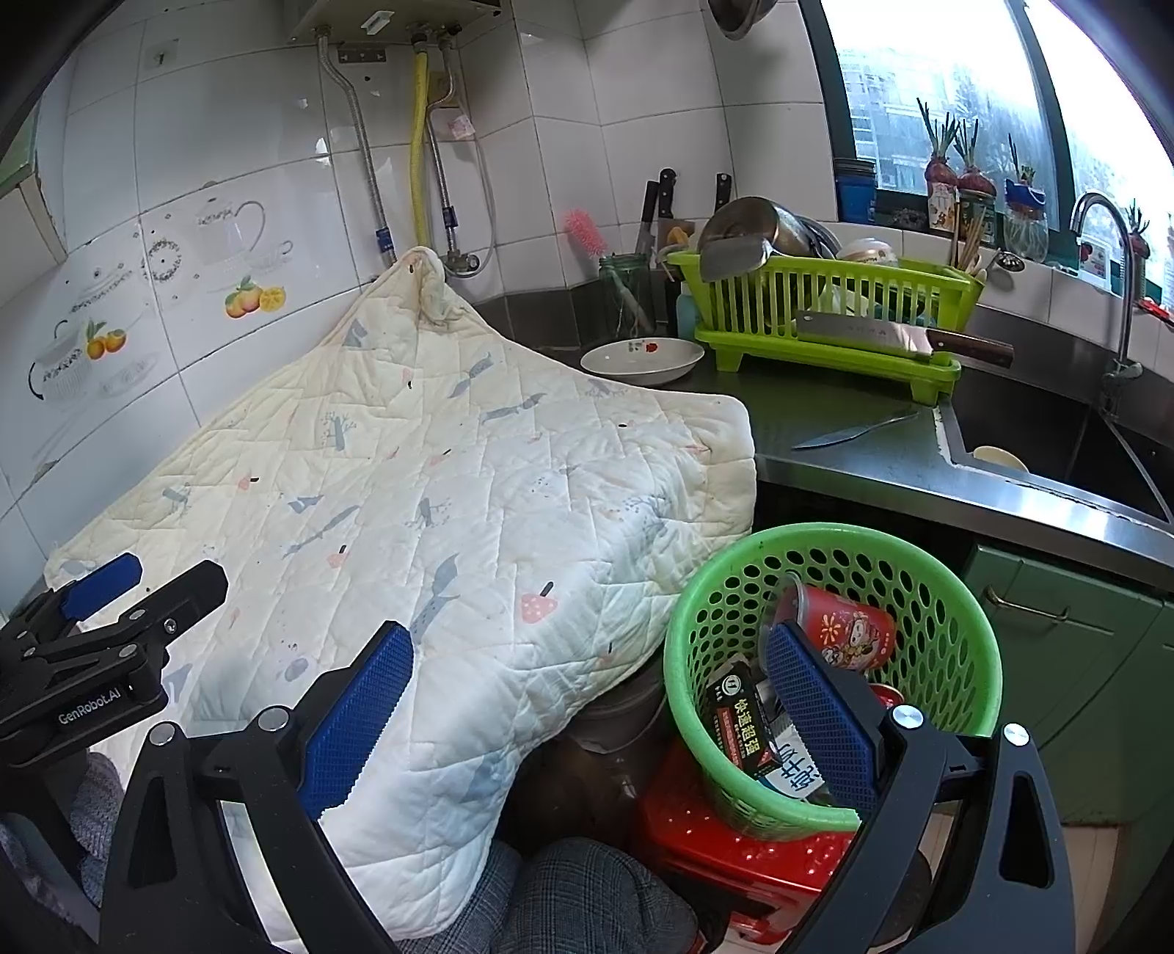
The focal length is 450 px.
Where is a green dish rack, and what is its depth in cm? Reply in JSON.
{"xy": [748, 312], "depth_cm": 55.5}
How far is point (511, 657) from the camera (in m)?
0.277
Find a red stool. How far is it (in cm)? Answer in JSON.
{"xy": [679, 836], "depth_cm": 37.5}
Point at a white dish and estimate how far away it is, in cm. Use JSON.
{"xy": [642, 356], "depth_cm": 70.3}
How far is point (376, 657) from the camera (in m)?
0.089
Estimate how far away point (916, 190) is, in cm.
53.9
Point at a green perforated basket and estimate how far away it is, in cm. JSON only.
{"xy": [943, 667], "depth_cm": 27.6}
